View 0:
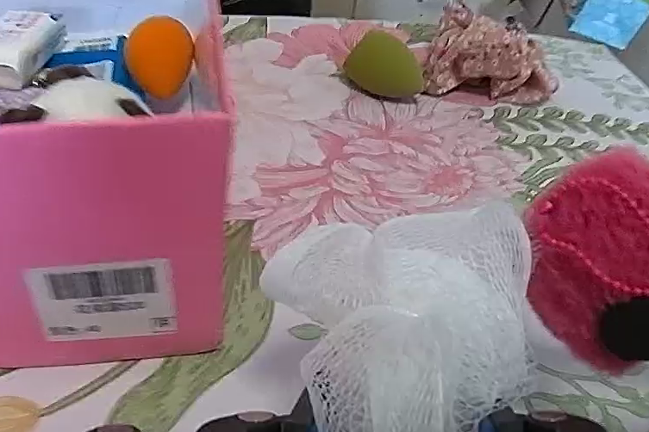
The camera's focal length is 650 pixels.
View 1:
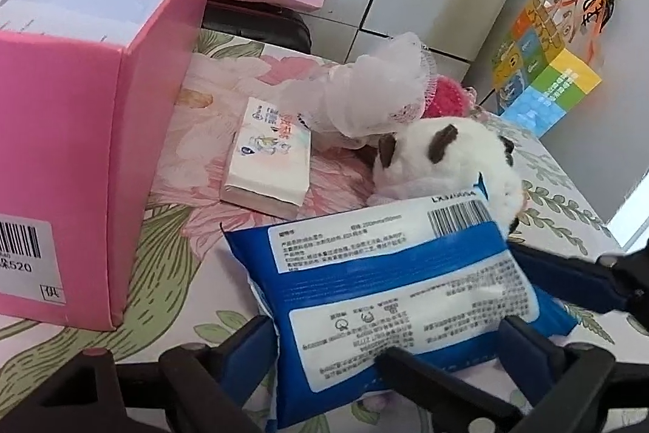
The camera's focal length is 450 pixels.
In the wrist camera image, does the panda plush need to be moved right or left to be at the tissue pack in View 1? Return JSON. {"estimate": "left"}
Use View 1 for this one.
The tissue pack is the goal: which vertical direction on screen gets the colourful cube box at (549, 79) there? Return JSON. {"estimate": "down"}
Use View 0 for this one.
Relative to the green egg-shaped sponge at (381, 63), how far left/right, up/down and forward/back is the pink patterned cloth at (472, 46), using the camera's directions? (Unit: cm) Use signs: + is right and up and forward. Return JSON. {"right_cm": 6.0, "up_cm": 1.4, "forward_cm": 0.8}
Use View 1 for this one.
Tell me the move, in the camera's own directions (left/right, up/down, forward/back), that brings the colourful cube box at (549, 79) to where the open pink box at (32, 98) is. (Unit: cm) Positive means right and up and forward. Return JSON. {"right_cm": -38.6, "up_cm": -23.1, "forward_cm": -70.5}
